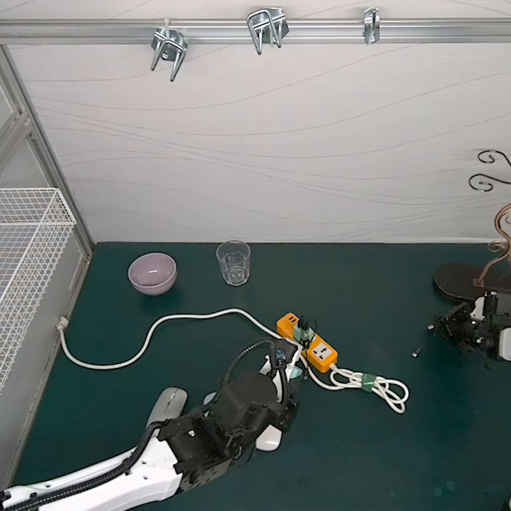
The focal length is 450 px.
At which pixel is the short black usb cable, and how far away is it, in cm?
(416, 354), 101.8 cm
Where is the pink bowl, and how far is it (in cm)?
(152, 273), 113.0 cm
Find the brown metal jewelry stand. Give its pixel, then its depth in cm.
(485, 285), 113.9 cm
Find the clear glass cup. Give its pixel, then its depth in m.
(233, 256), 1.159 m
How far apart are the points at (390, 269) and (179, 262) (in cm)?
53.5
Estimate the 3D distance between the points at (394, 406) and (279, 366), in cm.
38.0
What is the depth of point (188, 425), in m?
0.59
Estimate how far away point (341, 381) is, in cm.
97.0
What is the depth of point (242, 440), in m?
0.61
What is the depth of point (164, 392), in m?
0.94
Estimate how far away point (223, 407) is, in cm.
57.9
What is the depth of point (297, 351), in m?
0.68
